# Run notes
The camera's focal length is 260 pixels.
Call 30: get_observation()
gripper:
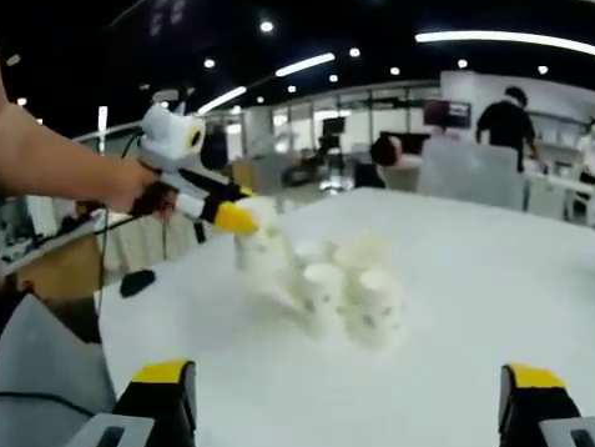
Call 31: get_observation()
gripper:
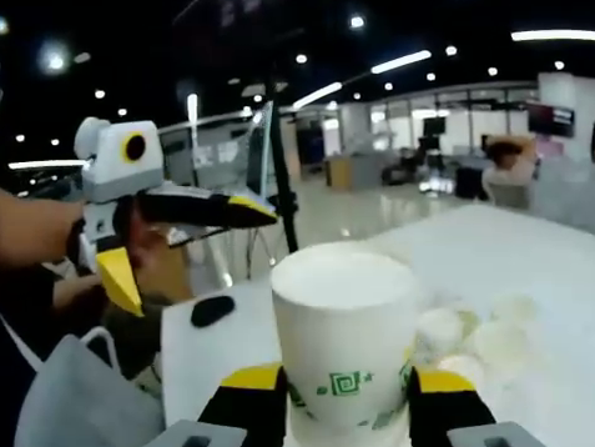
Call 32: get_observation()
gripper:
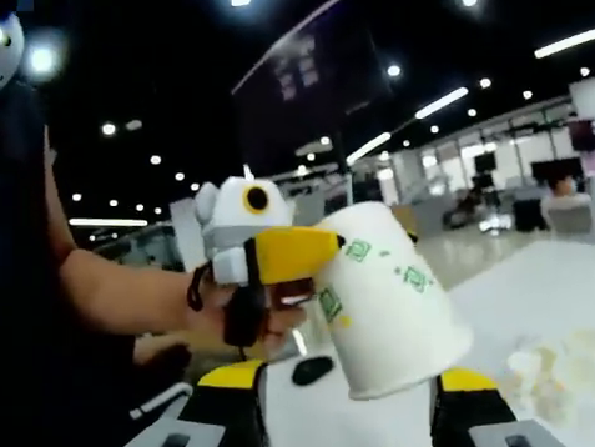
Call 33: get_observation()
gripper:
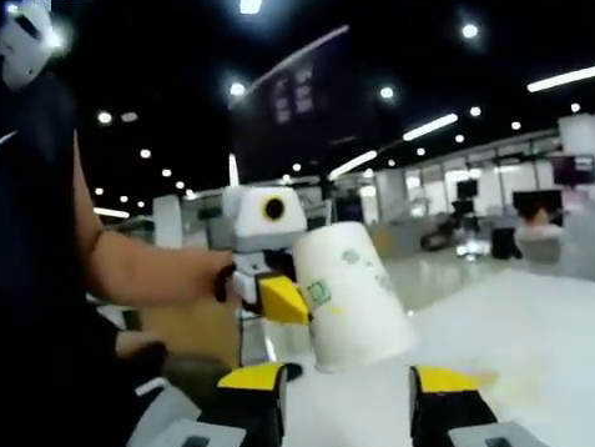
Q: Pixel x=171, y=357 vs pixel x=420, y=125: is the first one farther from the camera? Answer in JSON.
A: {"estimate": false}
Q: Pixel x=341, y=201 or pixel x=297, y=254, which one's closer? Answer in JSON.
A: {"estimate": "pixel x=297, y=254"}
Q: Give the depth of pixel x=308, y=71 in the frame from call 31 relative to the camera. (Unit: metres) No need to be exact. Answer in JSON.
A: {"estimate_m": 4.7}
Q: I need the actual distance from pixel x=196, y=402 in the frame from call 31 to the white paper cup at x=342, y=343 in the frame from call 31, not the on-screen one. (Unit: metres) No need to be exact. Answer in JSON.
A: {"estimate_m": 0.3}
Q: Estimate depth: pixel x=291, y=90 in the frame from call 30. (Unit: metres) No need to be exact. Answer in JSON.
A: {"estimate_m": 5.4}
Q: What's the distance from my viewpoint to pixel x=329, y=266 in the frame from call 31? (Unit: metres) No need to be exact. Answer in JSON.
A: {"estimate_m": 0.1}
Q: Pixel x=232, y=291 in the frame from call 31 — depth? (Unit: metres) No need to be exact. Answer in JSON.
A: {"estimate_m": 0.6}
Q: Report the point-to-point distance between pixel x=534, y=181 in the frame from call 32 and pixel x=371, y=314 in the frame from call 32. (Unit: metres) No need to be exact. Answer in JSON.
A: {"estimate_m": 5.3}
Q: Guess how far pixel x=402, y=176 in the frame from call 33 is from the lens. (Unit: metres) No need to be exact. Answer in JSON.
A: {"estimate_m": 5.5}
